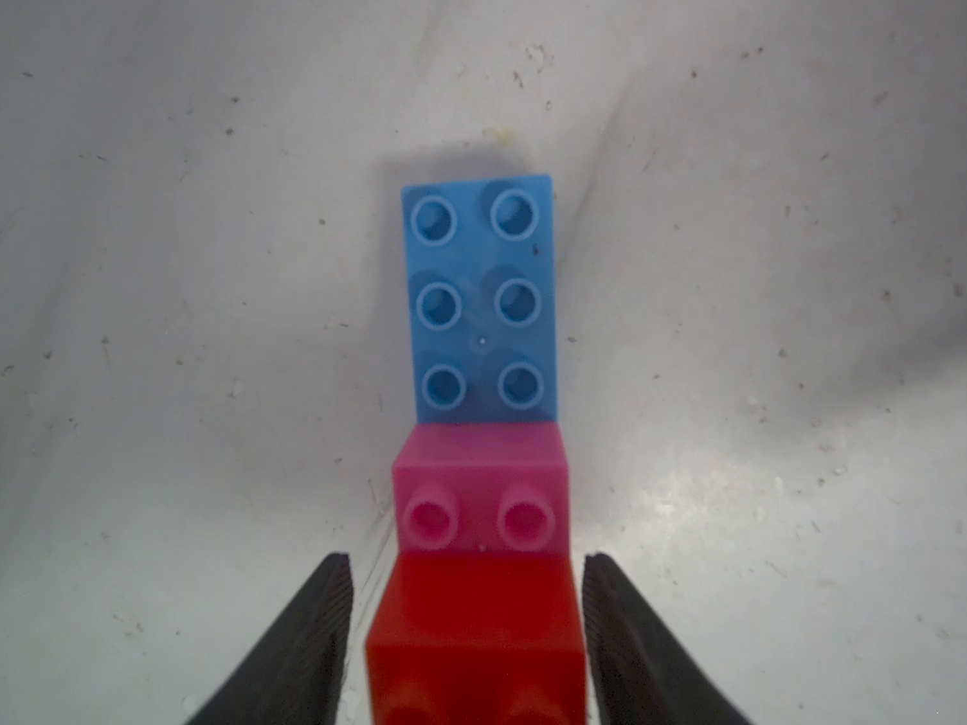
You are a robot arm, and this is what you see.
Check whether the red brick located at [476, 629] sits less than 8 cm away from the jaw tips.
yes
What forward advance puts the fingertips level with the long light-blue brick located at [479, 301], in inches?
The long light-blue brick located at [479, 301] is 0.9 in ahead.
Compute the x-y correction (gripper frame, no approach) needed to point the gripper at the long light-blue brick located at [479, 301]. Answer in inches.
The in-plane displacement from the gripper axis to the long light-blue brick located at [479, 301] amounts to 0.1 in right and 2.1 in up.
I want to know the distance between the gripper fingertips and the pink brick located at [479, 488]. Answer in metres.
The fingertips are 0.031 m from the pink brick located at [479, 488].
